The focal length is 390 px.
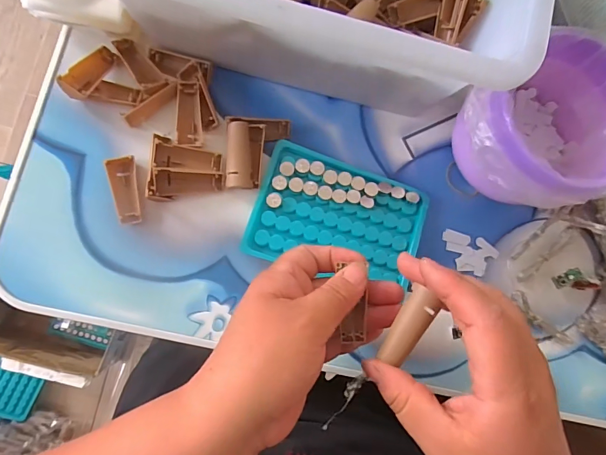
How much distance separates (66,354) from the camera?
2.298ft

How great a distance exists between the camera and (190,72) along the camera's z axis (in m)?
0.303

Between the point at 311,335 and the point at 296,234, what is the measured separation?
0.118 meters

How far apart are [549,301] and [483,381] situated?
19.5 cm

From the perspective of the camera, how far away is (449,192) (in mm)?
332

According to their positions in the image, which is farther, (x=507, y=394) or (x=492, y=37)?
(x=492, y=37)

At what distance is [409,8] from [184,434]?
31.3 cm

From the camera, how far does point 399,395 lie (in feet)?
0.684

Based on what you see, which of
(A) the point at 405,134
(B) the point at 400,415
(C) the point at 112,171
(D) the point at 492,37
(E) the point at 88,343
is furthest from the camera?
(E) the point at 88,343

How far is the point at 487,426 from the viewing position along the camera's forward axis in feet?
0.595

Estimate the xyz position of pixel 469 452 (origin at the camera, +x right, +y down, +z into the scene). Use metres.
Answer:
(0.080, 0.108, 0.189)

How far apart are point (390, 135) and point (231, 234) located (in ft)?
0.513

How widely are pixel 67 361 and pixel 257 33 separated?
66.3 centimetres

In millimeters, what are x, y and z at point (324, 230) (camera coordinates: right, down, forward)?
(17, 2, 309)

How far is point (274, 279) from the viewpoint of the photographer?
225mm

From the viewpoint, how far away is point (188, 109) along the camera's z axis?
306 mm

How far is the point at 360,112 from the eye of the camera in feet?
1.088

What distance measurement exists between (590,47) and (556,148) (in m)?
0.080

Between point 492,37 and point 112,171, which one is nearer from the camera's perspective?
point 492,37

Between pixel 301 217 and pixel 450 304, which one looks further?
pixel 301 217

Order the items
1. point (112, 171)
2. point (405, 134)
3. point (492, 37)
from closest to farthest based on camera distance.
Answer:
1. point (492, 37)
2. point (112, 171)
3. point (405, 134)

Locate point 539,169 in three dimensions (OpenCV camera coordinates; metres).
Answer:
(0.149, -0.037, 0.248)

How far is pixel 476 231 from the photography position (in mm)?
331
